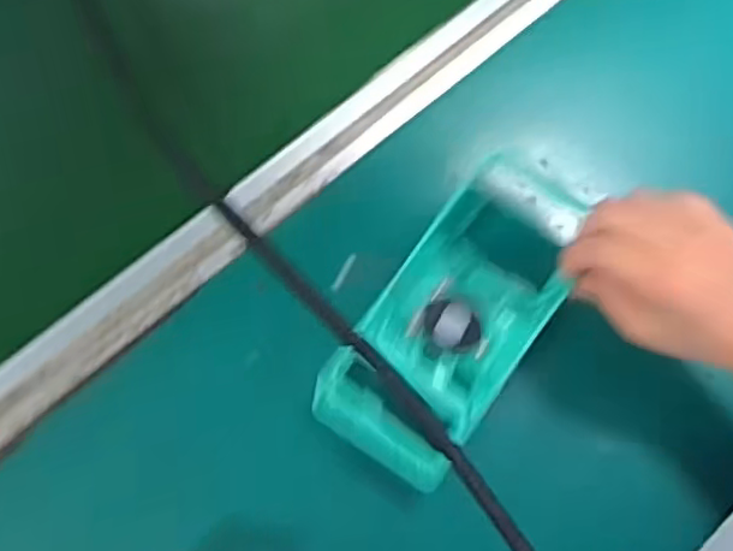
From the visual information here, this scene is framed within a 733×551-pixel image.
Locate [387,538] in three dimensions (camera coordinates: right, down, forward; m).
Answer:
(0.012, 0.150, 0.438)

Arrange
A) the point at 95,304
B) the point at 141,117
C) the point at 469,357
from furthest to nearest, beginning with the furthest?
the point at 141,117 > the point at 95,304 > the point at 469,357

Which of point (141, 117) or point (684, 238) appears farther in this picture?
point (141, 117)

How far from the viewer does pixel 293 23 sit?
2.289 feet

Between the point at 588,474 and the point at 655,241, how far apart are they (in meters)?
0.155

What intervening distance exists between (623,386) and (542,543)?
103 millimetres

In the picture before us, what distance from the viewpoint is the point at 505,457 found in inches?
17.50

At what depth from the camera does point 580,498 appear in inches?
17.58

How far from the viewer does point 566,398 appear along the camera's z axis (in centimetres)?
45.4

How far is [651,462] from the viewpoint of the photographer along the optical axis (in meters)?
0.449

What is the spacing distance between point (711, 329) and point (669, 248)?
0.146 feet

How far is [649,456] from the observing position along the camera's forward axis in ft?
1.477

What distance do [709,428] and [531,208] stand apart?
0.544 feet

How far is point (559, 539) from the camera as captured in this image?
442 mm

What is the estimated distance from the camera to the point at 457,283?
0.445 metres

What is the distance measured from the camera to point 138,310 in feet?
1.513

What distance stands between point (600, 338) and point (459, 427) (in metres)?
0.112

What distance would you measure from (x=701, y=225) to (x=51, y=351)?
36.6 centimetres

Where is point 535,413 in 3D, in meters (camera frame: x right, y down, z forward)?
(0.099, 0.081, 0.451)

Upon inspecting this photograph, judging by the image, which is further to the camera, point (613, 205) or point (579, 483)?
point (579, 483)

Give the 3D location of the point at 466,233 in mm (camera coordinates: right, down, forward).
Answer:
(60, -25, 459)

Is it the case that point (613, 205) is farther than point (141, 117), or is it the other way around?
point (141, 117)

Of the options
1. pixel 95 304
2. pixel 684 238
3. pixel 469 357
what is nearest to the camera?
pixel 684 238
